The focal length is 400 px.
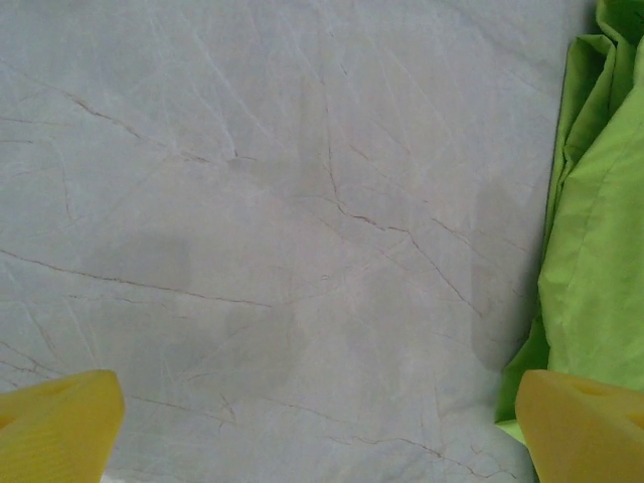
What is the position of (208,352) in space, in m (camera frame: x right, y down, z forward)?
(-0.039, 0.039, 0.142)

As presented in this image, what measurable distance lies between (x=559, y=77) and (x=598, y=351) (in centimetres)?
15.4

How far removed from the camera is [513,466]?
19.5 cm

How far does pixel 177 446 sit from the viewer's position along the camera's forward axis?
136mm

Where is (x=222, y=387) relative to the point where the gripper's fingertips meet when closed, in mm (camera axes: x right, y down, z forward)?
(-35, 17, 50)

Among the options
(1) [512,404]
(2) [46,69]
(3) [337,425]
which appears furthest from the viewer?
(1) [512,404]

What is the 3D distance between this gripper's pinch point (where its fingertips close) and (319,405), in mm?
71

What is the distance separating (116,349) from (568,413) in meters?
0.13

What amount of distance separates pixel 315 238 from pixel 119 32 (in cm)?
10.2

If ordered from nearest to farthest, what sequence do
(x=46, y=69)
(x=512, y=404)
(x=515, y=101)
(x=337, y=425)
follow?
(x=46, y=69), (x=337, y=425), (x=512, y=404), (x=515, y=101)

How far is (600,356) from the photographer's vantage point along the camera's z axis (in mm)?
207

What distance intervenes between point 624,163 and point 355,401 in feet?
0.62

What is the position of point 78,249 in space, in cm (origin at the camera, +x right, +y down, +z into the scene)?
(-7.7, 0.2, 12.8)

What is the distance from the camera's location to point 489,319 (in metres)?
0.19

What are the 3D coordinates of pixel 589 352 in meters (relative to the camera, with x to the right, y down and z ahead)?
(0.143, 0.058, 0.205)

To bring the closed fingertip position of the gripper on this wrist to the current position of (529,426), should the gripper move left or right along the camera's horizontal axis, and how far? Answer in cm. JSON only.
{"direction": "right", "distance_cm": 4.8}

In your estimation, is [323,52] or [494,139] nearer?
[323,52]

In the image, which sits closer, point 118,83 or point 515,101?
point 118,83

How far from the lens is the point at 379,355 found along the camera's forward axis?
0.17m

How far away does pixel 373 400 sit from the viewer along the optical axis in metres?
0.17

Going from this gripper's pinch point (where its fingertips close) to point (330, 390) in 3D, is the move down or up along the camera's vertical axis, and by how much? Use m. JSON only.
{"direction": "down", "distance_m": 0.025}

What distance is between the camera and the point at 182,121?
0.14 meters

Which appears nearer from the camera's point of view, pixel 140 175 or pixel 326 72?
pixel 140 175

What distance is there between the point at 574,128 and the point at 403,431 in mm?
188

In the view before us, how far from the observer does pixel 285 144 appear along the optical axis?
0.16 m

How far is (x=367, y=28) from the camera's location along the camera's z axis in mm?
175

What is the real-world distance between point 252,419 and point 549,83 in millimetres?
233
